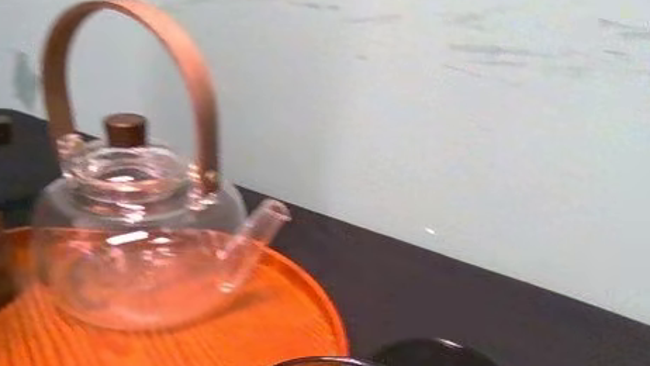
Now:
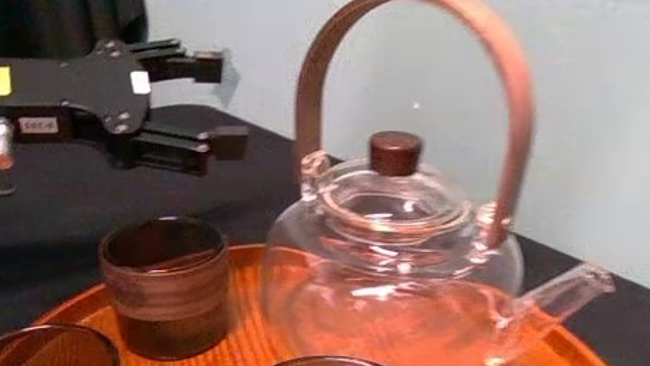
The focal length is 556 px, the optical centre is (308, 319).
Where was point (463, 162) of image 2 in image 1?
[236, 146]
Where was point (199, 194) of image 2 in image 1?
out of view
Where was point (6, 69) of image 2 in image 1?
out of view
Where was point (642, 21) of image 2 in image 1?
[337, 25]
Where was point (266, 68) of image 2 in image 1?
hidden
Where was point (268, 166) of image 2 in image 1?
hidden
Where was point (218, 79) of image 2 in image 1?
out of view
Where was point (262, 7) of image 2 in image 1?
[48, 14]
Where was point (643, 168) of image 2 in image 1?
[359, 138]
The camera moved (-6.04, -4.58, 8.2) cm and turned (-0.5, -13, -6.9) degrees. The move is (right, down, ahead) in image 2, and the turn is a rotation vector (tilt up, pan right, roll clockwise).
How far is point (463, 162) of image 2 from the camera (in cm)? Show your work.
In image 1: (236, 146)
Lens distortion: small
Corrected for the turn = (236, 146) rotated by (0.5, 13, 6.9) degrees = (384, 141)
Shift in x = 384 - 463 = -79 px
Pixels from centre = 384 - 308 = 76 px
Depth = (focal length * move right - pixels from centre * move ahead) / shift = (556 * (-6.04) - 76 * 8.2) / (-79) = (-3358.24 - 623.2) / (-79) = -3981.44 / (-79) = 50.4 cm
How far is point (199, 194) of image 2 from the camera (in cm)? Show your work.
In image 1: out of view, so can't triangulate
Estimated depth ~ 53.0 cm
